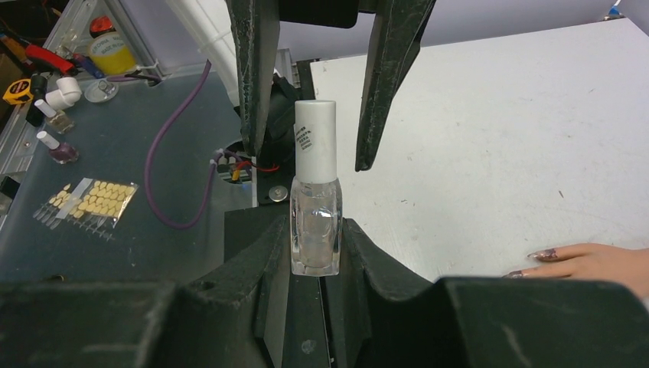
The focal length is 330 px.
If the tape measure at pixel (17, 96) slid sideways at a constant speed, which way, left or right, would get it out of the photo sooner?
left
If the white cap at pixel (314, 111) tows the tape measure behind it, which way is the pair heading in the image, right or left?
right
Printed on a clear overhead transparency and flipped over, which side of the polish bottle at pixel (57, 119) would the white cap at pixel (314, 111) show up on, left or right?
left
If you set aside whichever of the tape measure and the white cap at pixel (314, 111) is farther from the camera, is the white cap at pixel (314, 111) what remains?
yes
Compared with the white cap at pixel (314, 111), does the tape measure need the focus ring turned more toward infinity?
yes
